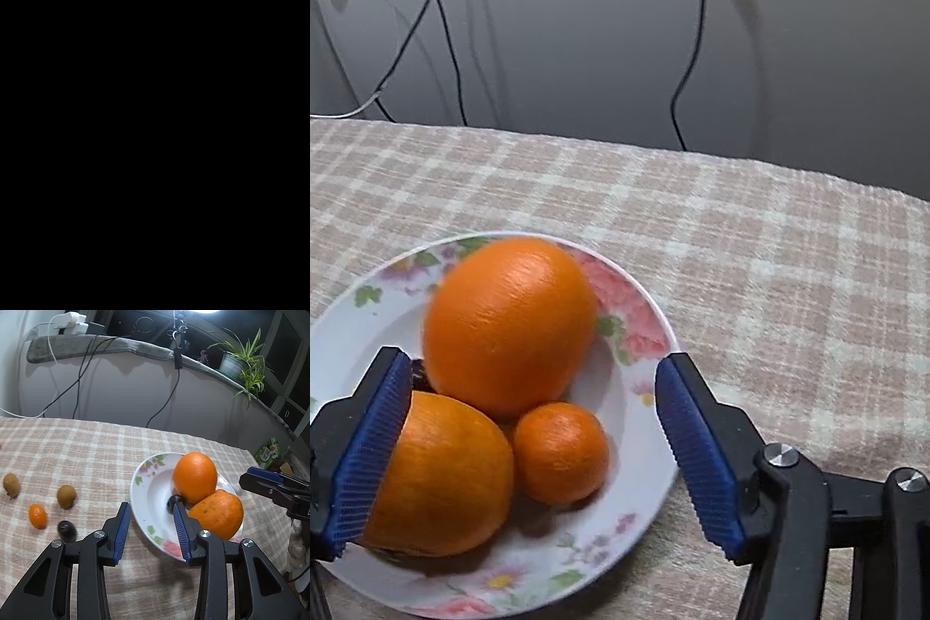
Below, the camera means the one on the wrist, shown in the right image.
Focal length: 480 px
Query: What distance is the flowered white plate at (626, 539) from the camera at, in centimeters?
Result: 14.6 cm
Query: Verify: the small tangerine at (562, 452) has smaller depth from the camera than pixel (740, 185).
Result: yes
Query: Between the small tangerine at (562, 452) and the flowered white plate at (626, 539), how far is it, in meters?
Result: 0.037 m
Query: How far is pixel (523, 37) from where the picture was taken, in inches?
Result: 16.4 in
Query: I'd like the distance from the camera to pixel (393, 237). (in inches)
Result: 11.1 in
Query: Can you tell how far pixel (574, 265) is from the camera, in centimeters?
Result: 18.4 cm
